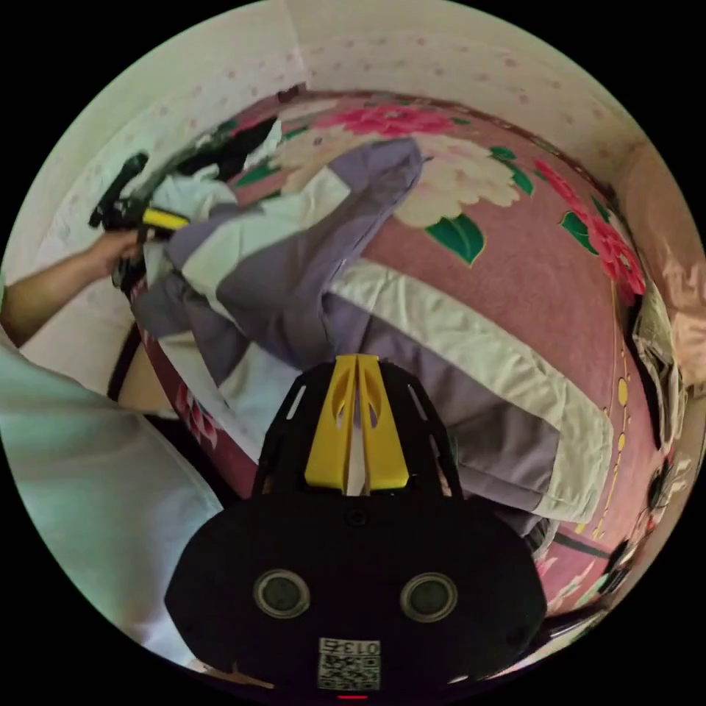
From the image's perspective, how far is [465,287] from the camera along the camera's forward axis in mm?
279

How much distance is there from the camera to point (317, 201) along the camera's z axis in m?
0.331

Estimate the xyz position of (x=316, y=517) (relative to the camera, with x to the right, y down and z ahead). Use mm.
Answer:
(-10, 42, 44)

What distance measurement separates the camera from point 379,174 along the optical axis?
0.319 metres

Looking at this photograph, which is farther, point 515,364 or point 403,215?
point 403,215

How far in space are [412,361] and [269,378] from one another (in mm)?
175

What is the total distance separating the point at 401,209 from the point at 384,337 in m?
0.280

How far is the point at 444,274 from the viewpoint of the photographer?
0.942 feet

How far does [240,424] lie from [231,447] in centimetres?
8.1

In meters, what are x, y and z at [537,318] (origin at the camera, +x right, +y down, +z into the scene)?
(0.309, -0.068, 0.260)

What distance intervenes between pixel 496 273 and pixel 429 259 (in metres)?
0.123

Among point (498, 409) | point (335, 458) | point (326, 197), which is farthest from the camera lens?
point (326, 197)

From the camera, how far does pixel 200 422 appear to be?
0.922ft

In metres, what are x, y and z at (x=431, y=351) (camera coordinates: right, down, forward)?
(0.097, -0.008, 0.248)

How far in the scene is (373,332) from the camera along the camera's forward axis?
0.845 ft

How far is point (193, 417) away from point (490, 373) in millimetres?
468

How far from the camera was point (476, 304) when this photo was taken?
268 millimetres

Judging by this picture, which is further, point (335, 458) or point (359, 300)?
point (359, 300)

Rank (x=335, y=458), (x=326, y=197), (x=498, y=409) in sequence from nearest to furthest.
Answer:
(x=335, y=458)
(x=498, y=409)
(x=326, y=197)

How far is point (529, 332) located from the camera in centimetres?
25.5

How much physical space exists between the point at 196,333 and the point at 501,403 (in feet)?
1.404

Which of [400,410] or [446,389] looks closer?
[400,410]

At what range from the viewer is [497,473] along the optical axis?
0.671 feet
